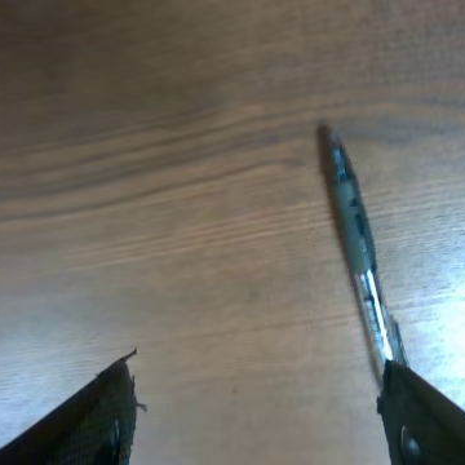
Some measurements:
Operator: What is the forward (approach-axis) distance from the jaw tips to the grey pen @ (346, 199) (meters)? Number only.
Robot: 0.093
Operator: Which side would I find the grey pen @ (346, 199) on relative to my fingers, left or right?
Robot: right
